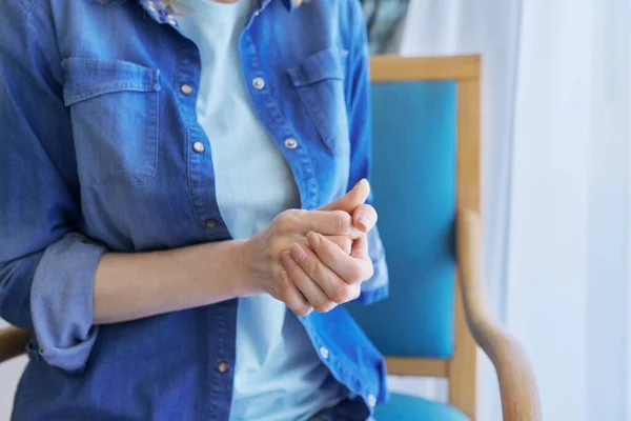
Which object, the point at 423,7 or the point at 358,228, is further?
the point at 423,7

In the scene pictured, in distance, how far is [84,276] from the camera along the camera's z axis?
2.12ft

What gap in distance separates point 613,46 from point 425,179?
32 cm

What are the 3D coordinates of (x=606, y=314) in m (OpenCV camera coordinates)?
(0.43, 0.15, 0.98)

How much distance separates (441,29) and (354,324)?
551mm

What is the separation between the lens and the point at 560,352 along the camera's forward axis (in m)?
1.04

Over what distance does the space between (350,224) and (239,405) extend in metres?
0.24

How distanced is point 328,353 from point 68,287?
28 centimetres

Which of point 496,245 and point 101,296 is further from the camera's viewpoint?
point 496,245

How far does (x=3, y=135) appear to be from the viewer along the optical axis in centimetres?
63

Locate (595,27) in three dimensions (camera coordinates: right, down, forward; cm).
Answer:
(40, -26, 95)

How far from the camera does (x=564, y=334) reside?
1.04 m

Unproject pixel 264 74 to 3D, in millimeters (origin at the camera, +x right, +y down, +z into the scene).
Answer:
(-54, -145, 709)

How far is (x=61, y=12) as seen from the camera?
0.63 meters

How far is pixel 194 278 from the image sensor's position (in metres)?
0.65

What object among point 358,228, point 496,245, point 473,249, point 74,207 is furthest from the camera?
point 496,245

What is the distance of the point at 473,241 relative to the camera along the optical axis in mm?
892

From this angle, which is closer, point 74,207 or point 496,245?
point 74,207

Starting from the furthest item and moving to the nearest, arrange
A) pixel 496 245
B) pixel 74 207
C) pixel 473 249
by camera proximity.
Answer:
1. pixel 496 245
2. pixel 473 249
3. pixel 74 207

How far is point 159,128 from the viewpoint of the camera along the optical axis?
65 cm

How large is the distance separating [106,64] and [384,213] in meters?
0.45

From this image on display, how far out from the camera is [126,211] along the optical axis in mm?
645

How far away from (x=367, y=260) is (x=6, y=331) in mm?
483
